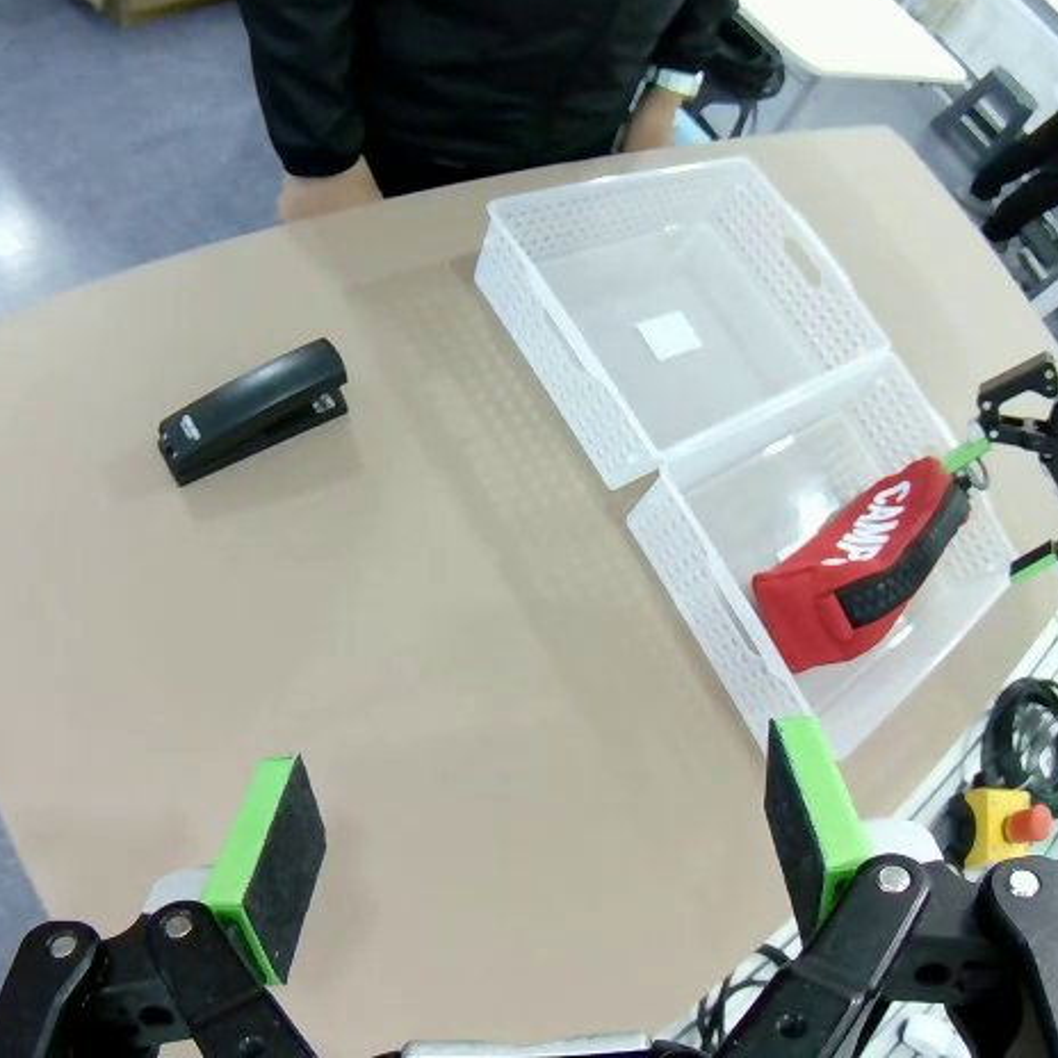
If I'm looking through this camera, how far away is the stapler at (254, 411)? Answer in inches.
Depth: 18.1 inches.
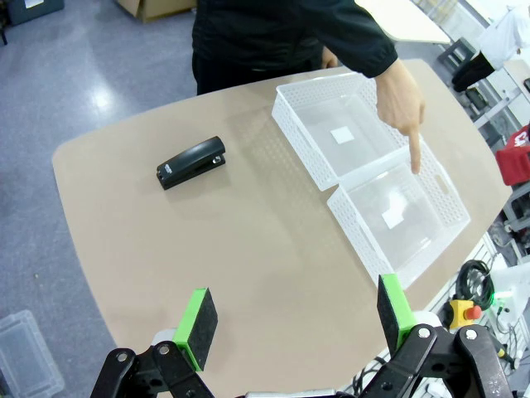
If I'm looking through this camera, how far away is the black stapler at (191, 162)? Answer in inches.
Depth: 18.1 inches.
